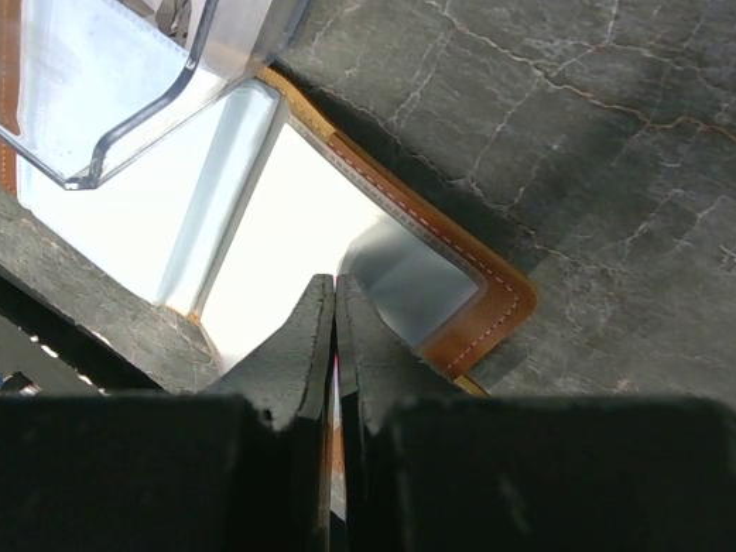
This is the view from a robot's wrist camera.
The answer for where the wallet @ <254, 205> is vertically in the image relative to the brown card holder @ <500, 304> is up.
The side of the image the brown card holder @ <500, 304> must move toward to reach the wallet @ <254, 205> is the left.
